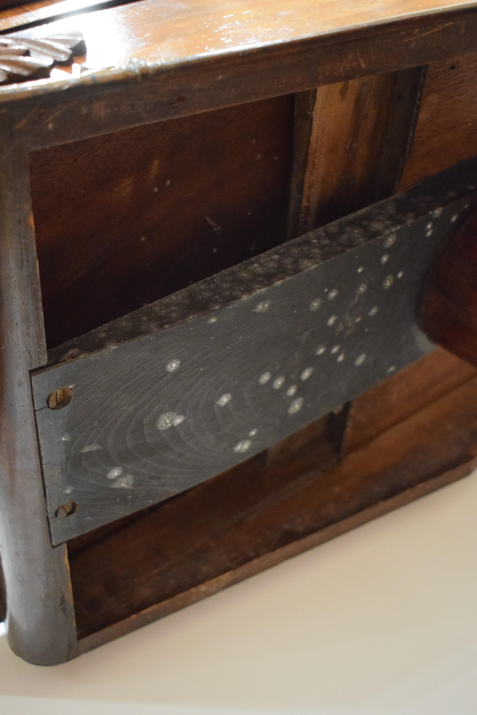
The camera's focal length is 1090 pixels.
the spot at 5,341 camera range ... 44 cm
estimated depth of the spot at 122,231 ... 51 cm
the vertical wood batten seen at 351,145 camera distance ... 56 cm
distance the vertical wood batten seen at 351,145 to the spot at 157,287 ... 13 cm
